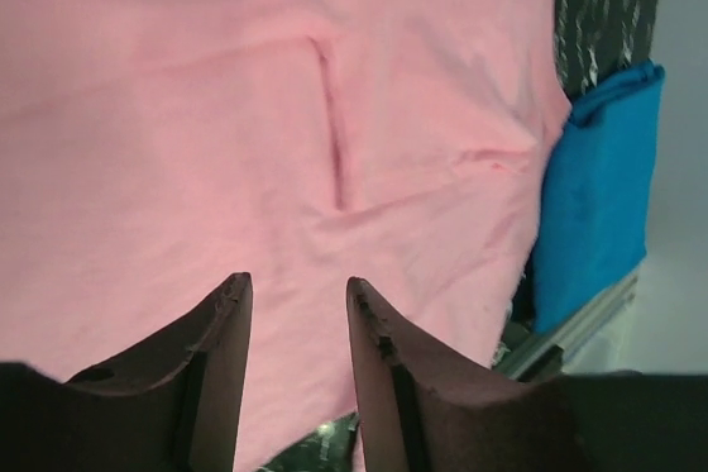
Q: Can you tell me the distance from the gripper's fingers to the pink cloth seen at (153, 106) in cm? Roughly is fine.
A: Approx. 11 cm
